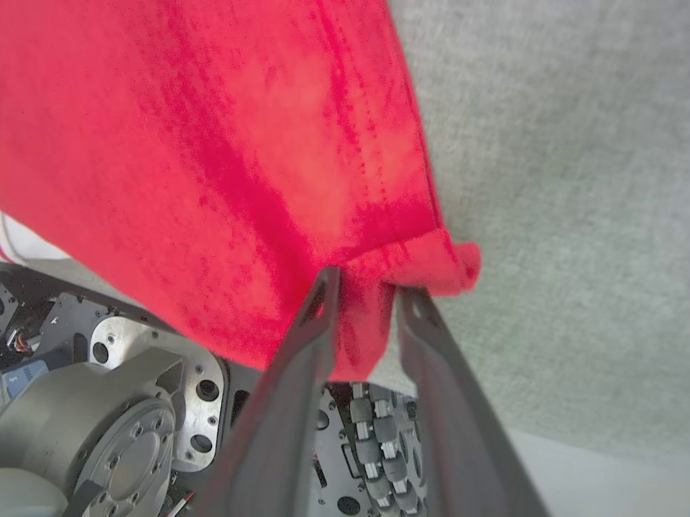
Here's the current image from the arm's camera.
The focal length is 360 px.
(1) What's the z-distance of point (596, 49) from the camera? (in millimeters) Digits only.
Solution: 77
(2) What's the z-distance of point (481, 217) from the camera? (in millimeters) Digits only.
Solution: 104
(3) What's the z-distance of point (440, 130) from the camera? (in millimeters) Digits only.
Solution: 97
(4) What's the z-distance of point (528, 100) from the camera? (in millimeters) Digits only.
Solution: 89
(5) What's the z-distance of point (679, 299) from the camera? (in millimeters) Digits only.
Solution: 94
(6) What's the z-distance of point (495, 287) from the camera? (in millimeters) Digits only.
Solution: 109
